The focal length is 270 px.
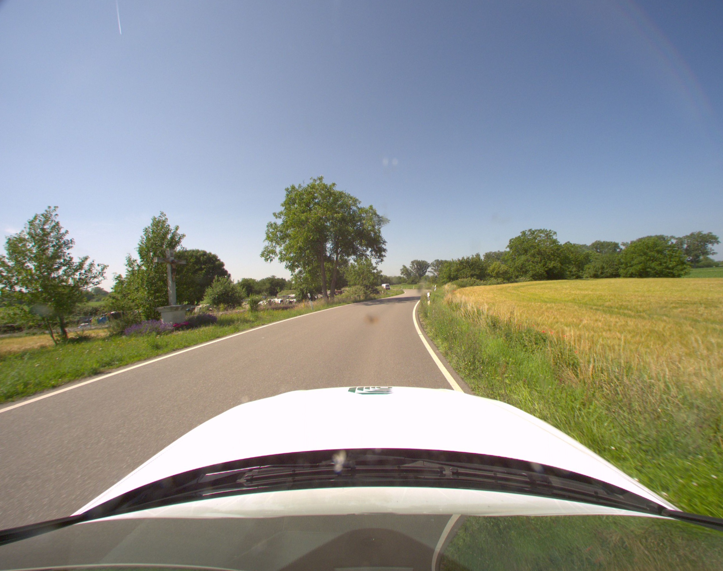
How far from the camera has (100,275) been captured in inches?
511

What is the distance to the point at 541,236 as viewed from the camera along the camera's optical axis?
6769cm

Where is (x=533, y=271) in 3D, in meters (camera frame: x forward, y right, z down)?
(61.62, 37.99, -2.87)

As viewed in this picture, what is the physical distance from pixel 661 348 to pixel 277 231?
25.6m

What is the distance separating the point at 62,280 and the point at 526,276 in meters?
73.6

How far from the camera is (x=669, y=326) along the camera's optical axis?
9290 mm

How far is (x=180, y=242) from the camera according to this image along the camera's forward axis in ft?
42.7

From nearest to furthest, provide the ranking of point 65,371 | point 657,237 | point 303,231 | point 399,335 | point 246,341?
point 65,371, point 246,341, point 399,335, point 303,231, point 657,237

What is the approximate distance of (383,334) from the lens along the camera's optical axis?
330 inches

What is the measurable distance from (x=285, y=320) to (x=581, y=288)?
38015 millimetres

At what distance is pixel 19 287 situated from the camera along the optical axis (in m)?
10.3

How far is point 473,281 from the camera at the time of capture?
51.5 meters

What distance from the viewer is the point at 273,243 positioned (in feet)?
87.5

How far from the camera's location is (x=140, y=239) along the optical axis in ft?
40.5

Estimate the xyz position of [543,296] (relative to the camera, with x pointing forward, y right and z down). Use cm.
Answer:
(2676, 1754, 121)

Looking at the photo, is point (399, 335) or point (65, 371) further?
point (399, 335)

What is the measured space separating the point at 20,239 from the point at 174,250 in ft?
17.6

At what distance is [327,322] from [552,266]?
67594mm

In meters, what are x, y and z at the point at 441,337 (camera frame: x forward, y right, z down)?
(7.13, 1.97, 1.39)

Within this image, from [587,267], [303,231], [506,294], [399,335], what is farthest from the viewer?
[587,267]

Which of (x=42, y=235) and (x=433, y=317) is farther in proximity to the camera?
(x=42, y=235)

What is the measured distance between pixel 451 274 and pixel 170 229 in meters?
54.6
